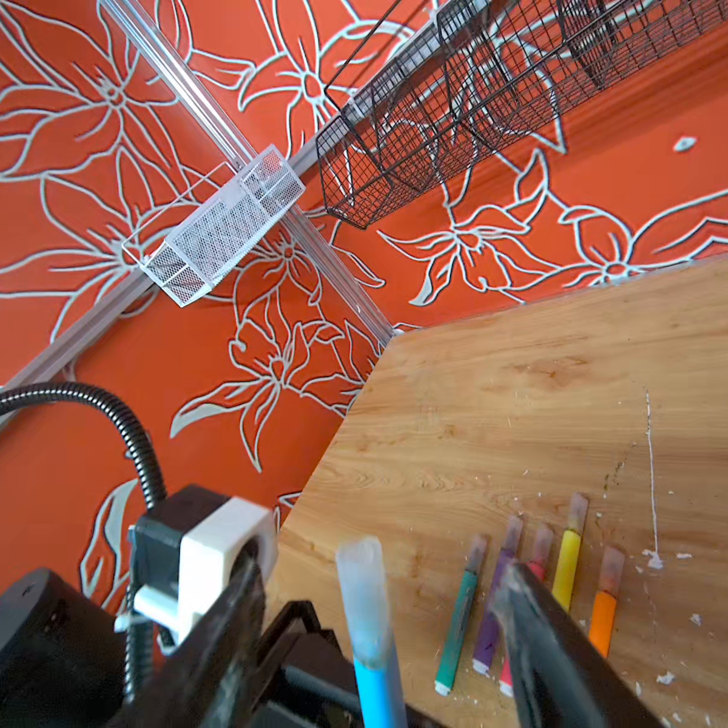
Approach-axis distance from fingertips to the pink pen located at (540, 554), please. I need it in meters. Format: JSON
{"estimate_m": 0.201}
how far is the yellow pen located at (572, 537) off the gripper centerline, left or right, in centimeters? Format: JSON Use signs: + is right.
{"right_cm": 17.8}
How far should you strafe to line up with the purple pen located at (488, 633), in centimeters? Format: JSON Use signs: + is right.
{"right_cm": 9.7}
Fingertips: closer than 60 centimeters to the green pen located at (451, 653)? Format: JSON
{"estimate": true}
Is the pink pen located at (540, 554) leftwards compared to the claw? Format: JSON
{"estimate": false}
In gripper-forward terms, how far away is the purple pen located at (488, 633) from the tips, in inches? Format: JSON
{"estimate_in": 6.3}
